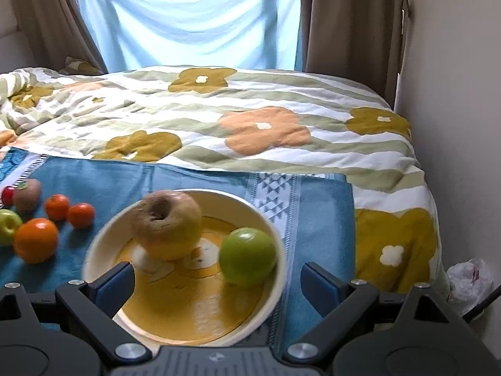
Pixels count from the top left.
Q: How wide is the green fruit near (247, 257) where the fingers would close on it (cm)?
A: Somewhere near 5.3 centimetres.
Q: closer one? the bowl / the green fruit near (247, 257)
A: Pretty sure it's the green fruit.
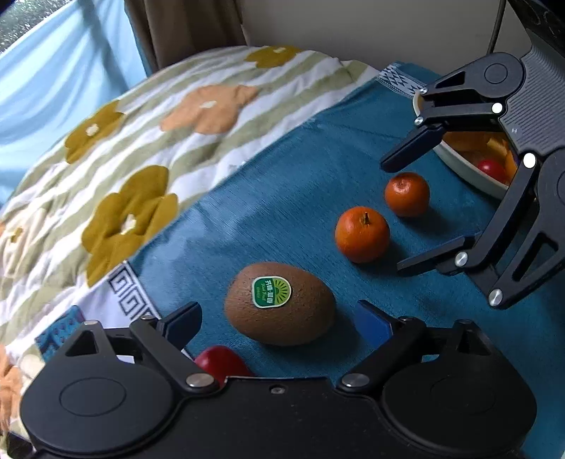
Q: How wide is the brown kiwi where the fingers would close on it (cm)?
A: Somewhere near 6.1 centimetres.
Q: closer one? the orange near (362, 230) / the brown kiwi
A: Pretty sure it's the brown kiwi.
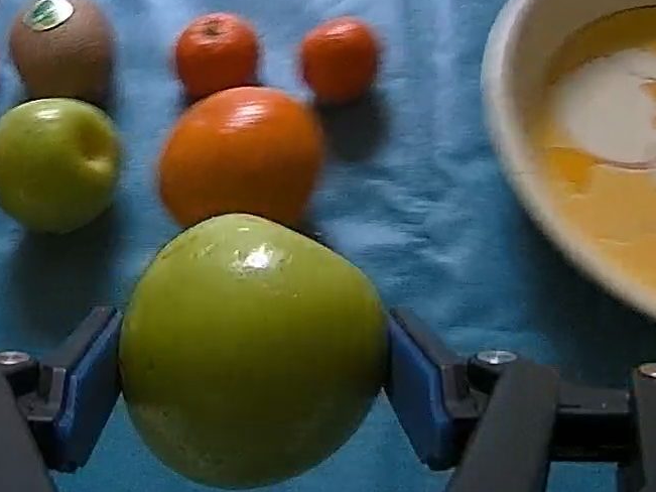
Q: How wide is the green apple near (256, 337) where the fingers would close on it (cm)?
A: Somewhere near 4.6 centimetres.
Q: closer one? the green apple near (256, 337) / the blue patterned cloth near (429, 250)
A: Pretty sure it's the green apple.
